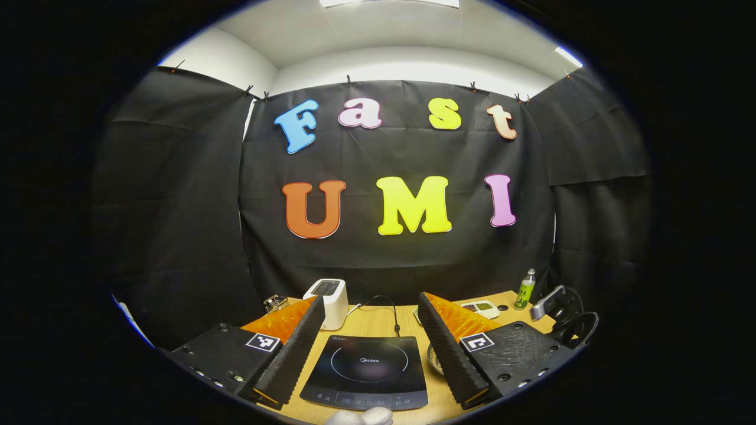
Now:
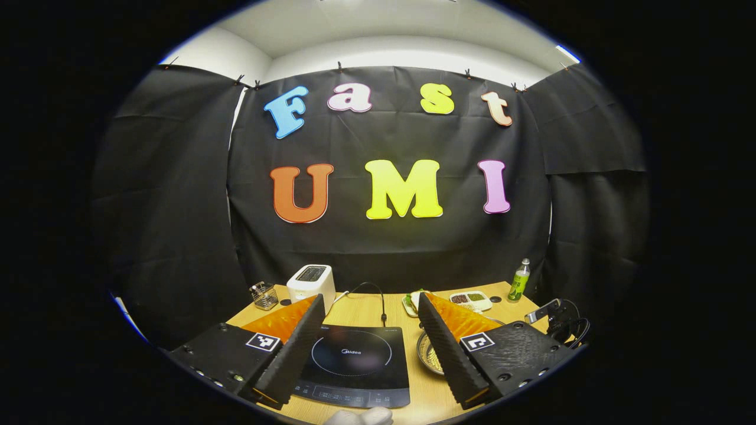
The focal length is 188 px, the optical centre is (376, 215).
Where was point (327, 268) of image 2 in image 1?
[341, 282]
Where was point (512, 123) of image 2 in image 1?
[517, 135]
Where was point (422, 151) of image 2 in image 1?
[430, 167]
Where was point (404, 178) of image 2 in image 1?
[414, 195]
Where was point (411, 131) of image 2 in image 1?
[420, 148]
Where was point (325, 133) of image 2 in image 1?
[336, 149]
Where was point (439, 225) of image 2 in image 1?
[448, 239]
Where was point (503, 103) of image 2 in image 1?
[508, 115]
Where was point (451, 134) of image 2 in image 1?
[459, 149]
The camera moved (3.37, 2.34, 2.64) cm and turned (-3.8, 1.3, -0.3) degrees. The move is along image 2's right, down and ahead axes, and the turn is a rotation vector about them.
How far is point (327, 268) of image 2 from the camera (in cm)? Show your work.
Match in image 1: (341, 282)
Lens distortion: too large to triangulate
Estimated depth ≈ 67.7 cm
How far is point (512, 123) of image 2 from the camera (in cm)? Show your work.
Match in image 1: (517, 135)
Lens distortion: too large to triangulate
Estimated depth ≈ 77.0 cm
